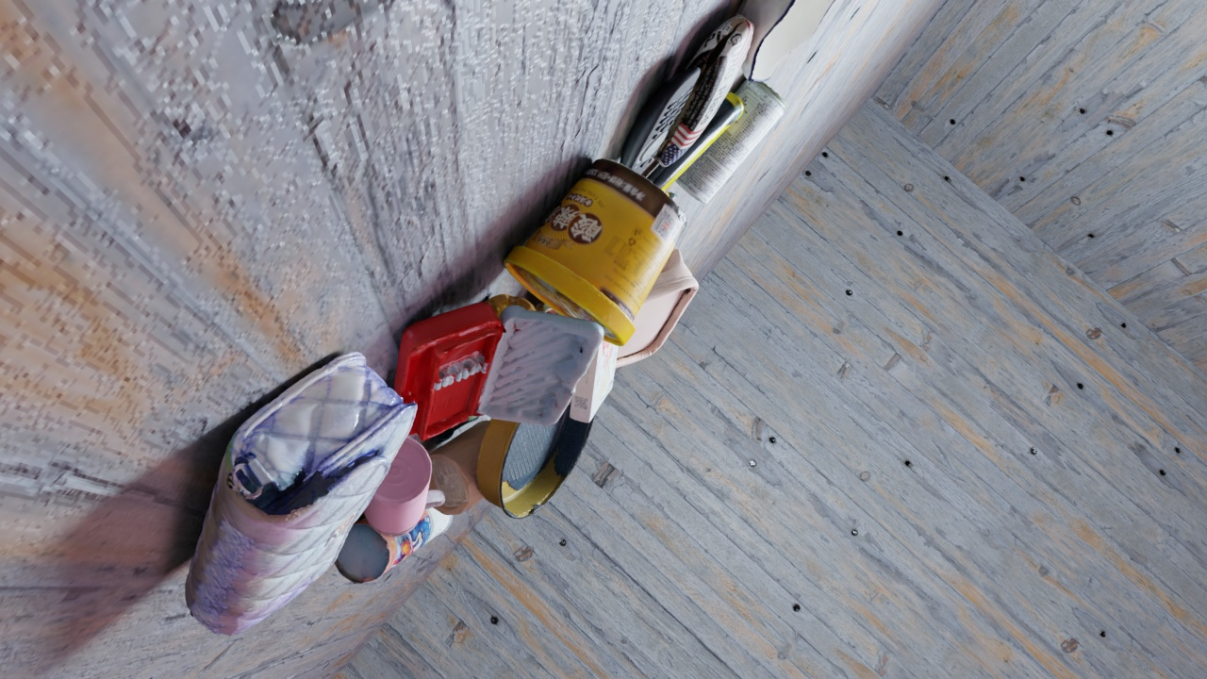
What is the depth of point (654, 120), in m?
0.709
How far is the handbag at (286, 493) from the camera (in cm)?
56.3
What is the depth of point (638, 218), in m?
0.892
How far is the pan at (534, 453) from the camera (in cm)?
96.0
